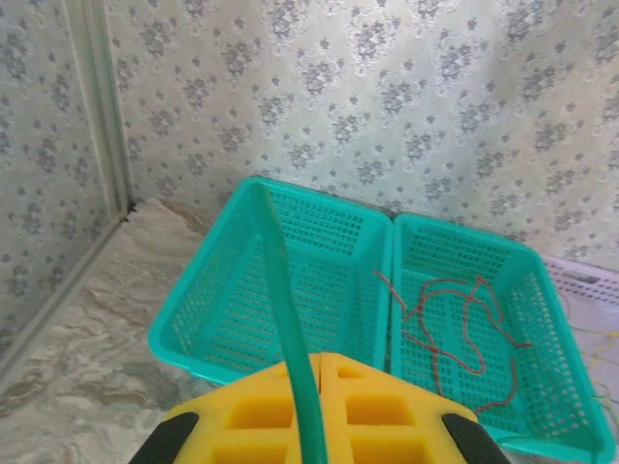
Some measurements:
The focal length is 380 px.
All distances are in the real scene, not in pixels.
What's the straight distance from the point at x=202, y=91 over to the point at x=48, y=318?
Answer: around 38.6 cm
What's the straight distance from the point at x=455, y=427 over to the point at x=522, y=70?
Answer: around 55.8 cm
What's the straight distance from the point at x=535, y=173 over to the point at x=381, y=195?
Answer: around 24.1 cm
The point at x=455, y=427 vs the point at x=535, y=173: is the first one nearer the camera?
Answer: yep
